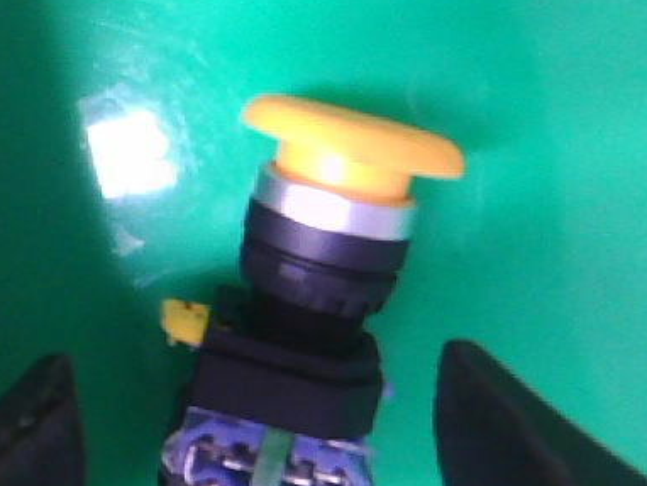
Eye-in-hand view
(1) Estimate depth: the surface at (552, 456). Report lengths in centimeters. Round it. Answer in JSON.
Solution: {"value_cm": 9}
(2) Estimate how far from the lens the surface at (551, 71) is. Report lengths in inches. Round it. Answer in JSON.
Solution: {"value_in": 6}
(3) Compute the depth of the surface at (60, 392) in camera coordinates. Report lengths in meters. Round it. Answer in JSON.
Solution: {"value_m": 0.10}
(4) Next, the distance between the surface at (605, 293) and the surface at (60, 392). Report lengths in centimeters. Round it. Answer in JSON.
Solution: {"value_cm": 11}
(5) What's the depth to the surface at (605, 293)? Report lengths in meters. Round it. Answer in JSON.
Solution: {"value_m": 0.16}
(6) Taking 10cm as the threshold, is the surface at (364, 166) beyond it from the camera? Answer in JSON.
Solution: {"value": true}
